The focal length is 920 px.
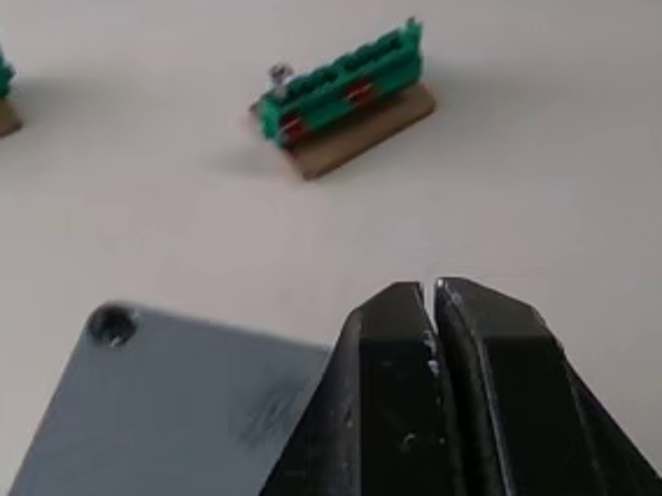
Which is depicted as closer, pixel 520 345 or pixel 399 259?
pixel 520 345

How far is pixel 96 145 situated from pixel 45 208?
0.023 m

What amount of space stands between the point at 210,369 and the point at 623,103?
0.158m

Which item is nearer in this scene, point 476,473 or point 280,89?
point 476,473

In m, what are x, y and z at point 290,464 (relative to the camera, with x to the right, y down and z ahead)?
(-0.003, 0.016, 0.069)

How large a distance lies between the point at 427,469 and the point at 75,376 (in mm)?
88

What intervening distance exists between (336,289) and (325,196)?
1.08 inches

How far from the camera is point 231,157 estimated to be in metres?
0.239

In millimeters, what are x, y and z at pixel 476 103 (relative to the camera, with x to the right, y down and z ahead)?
(40, -39, 250)

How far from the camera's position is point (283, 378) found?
14.0cm

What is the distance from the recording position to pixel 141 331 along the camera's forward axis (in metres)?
0.144

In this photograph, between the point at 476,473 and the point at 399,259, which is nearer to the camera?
the point at 476,473

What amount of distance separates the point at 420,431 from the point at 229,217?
166mm

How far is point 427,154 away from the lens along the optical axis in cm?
24.0

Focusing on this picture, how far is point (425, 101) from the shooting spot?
0.246 m

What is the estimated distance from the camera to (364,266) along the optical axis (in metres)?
0.220

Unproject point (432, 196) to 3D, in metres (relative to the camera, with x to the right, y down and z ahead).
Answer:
(0.026, -0.013, 0.232)

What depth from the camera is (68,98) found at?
0.822ft

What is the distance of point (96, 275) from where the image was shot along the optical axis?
219mm

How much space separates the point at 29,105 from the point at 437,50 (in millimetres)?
114

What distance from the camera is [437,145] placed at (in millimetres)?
241
